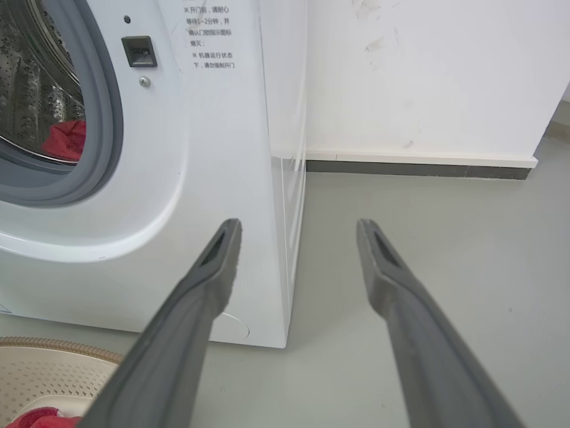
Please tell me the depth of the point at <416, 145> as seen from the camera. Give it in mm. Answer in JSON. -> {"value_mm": 852}
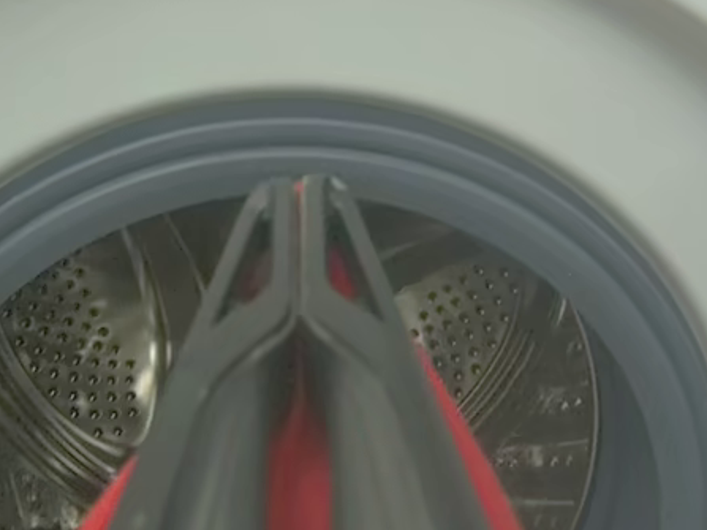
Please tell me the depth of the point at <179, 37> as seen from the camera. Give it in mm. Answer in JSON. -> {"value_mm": 232}
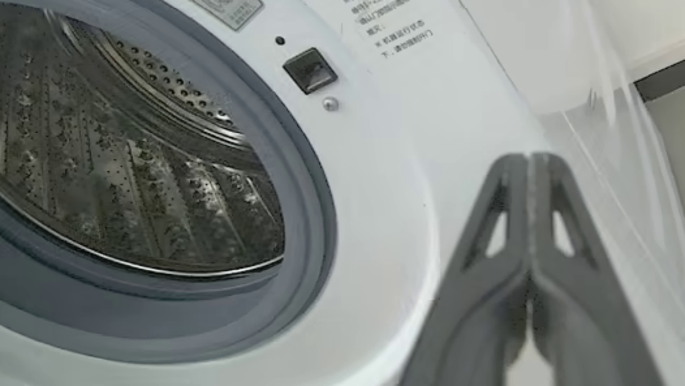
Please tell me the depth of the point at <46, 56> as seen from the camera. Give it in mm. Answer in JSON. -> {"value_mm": 822}
